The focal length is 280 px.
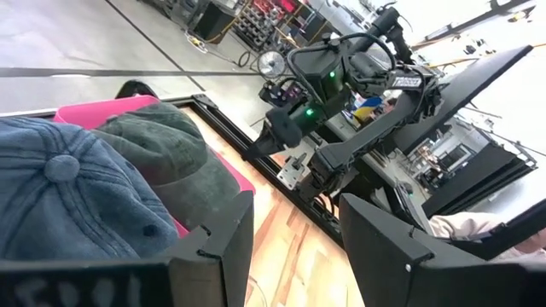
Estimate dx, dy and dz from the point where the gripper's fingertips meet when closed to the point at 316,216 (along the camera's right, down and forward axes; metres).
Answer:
(0.092, 0.128, 0.568)

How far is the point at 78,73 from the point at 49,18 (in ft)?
2.11

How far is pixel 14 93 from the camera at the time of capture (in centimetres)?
145.2

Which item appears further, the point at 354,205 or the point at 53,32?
the point at 53,32

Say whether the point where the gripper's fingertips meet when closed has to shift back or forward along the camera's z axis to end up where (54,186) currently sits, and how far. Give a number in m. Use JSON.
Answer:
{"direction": "forward", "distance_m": 0.047}

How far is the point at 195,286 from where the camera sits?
4.6cm

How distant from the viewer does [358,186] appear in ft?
3.16

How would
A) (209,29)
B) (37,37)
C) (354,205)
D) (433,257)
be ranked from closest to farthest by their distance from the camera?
(433,257), (354,205), (37,37), (209,29)

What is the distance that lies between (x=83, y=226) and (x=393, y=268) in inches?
6.84

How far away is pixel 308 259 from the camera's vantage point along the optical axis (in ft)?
1.81

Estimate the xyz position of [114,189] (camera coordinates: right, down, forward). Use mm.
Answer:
(-104, 22, 178)

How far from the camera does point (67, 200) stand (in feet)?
0.53

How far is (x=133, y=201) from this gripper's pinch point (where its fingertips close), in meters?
0.13

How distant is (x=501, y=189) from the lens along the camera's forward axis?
117.19 inches

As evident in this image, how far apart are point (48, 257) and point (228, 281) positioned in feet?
0.44

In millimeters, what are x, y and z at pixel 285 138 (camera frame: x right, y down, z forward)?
(14, -25, 393)

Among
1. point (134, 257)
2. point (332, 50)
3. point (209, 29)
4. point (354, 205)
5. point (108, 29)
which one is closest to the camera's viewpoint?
point (354, 205)

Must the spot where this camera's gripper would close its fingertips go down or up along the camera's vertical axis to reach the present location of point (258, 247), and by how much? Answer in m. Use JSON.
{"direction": "down", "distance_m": 0.141}

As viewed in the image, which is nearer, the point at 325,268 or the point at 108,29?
the point at 325,268

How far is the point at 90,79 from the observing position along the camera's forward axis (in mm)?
1949

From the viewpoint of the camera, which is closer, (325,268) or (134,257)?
(134,257)

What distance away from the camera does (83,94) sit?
179.7 cm

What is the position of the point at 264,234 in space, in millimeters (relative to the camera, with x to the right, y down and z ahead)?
(-20, 148, 519)

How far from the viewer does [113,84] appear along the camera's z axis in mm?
2084

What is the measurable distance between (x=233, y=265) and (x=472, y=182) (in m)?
3.65

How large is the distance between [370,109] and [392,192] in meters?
0.35

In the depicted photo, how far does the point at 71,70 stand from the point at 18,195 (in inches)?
86.23
